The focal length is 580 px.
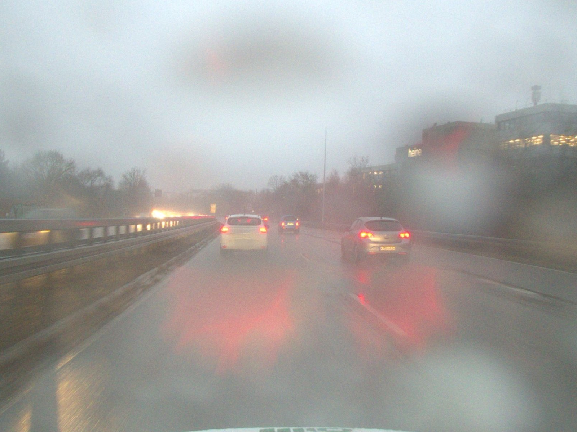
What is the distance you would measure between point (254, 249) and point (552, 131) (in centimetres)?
1507

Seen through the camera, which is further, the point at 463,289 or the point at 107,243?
the point at 107,243

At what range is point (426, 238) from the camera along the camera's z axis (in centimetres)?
1781

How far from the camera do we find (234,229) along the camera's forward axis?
19679mm

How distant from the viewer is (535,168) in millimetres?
28601

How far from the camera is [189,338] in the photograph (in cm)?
746

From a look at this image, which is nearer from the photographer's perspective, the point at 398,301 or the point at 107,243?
the point at 107,243

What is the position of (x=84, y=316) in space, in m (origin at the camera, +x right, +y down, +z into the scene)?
(-2.95, 1.39, 8.35)

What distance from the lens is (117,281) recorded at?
476 inches

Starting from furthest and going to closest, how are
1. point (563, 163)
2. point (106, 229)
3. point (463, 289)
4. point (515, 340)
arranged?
1. point (563, 163)
2. point (106, 229)
3. point (463, 289)
4. point (515, 340)

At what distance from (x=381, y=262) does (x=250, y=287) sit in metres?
4.57

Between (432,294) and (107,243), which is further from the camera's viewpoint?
(432,294)

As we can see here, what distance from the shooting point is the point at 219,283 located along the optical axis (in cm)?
1947

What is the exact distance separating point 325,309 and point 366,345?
8.94 feet

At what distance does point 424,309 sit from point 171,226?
42.8 ft

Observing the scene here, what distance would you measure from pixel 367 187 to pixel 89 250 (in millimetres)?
9286

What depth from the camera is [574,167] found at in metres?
26.4

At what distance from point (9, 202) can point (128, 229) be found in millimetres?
36350

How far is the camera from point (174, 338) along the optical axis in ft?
23.5

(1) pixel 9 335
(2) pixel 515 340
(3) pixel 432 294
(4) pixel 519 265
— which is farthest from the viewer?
(4) pixel 519 265

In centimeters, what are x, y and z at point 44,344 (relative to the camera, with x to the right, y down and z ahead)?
(-278, 139, 658)

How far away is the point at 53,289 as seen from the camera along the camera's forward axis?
1025 cm

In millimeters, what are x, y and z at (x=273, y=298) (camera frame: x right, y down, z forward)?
(-491, 2668, 19646)
